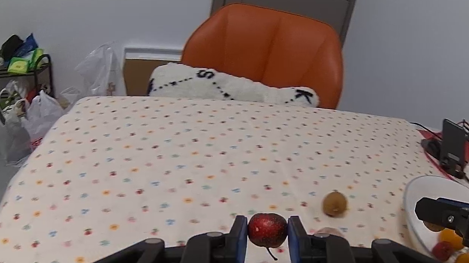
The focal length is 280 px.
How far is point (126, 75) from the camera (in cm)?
143.2
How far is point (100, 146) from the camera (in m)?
0.314
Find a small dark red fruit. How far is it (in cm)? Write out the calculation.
Position in the image: (267, 229)
Endpoints: (250, 218), (284, 241)
Span in the image = sqrt((284 - 250)^2 + (241 - 218)^2) = 41 px
Real span ≈ 2.2 cm
Distance from the camera = focal length * real span / span in the image = 280 * 2.2 / 41 = 15.0 cm
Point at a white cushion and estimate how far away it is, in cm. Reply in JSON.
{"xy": [230, 87], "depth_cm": 73.7}
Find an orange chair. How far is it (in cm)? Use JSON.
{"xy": [268, 52], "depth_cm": 81.7}
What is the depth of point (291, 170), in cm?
36.2
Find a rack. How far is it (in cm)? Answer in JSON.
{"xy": [47, 66], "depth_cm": 123.4}
